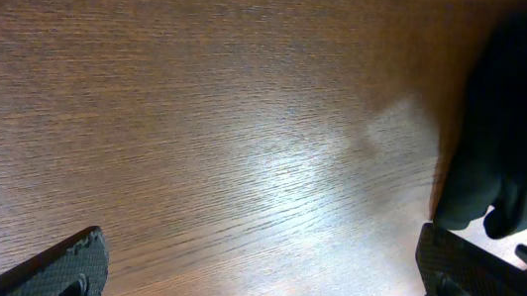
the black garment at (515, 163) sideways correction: Right by 20.0 centimetres
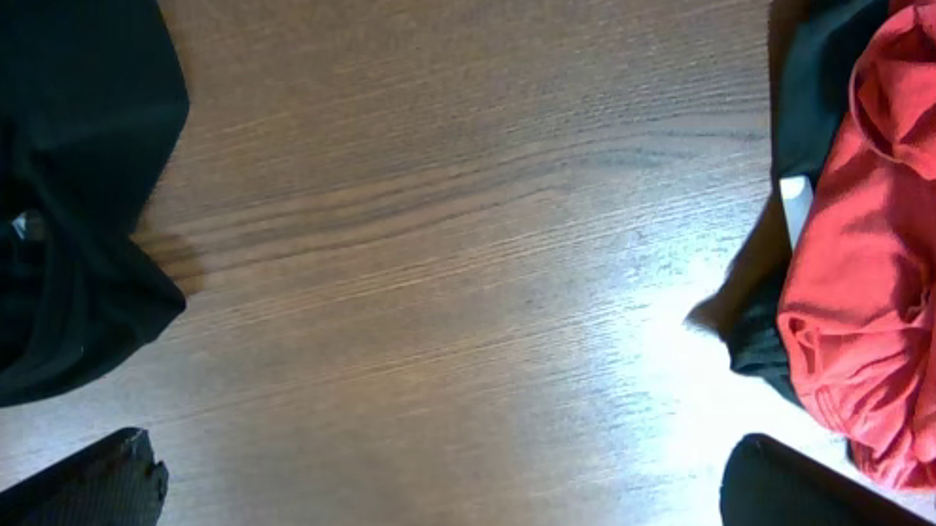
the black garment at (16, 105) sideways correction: Left by 18.3 centimetres
